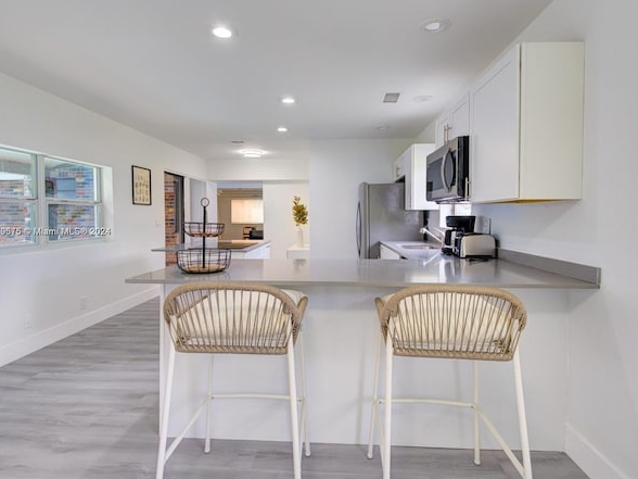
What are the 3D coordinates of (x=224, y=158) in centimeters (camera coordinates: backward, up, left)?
(-680, 152, 178)

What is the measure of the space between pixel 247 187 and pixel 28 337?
6.77 meters

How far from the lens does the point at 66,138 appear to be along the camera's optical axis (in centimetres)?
358

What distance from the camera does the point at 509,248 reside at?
2406 millimetres

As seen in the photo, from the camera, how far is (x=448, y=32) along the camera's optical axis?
219 cm

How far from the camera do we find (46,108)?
130 inches

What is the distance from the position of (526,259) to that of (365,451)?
1.40m

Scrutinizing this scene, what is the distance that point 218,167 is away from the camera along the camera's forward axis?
6977 millimetres

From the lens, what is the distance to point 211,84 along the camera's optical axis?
301cm

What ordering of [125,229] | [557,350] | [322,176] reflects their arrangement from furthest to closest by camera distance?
[322,176], [125,229], [557,350]

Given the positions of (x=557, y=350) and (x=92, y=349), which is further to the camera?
(x=92, y=349)

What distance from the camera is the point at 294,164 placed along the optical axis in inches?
273

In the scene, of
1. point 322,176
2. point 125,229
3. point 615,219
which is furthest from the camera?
point 322,176

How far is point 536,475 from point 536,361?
1.65ft

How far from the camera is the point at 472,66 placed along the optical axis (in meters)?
2.70

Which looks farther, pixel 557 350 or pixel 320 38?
pixel 320 38

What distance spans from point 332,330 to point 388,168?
152 inches

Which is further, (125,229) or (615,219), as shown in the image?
(125,229)

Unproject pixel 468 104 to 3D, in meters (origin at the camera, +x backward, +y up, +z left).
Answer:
(-2.29, 0.85, -0.94)

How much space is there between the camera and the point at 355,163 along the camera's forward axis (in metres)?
5.35

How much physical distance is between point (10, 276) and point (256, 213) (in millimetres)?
8030

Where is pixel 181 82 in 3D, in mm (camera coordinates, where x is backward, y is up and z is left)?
(-2953, 1284, 1120)

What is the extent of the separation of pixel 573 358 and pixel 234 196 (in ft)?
33.0
